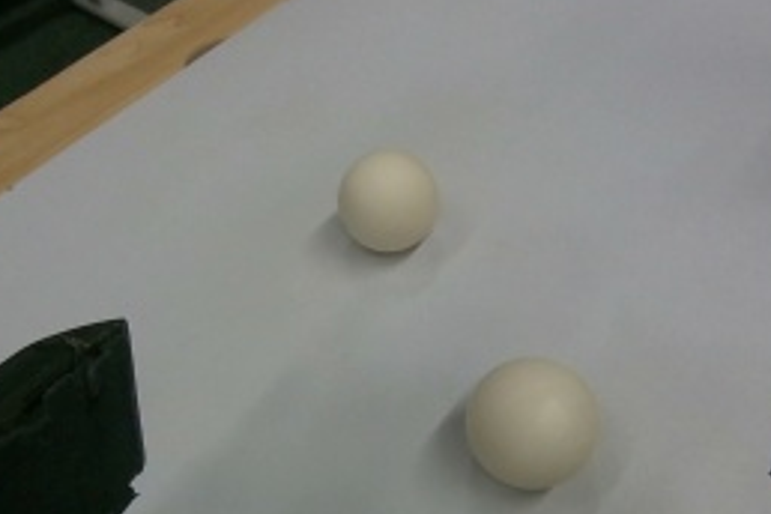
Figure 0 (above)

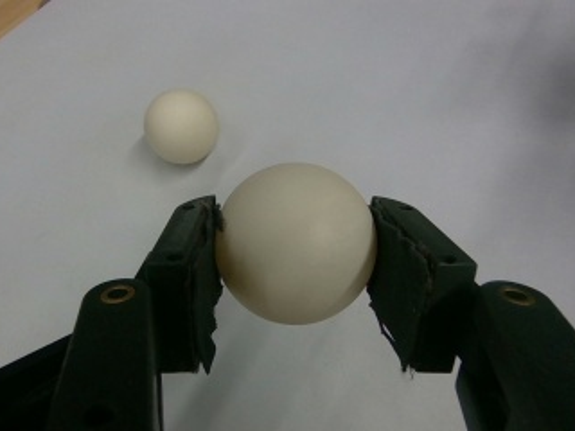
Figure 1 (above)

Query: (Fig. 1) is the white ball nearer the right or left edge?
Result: left
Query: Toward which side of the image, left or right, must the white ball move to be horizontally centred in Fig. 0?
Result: left
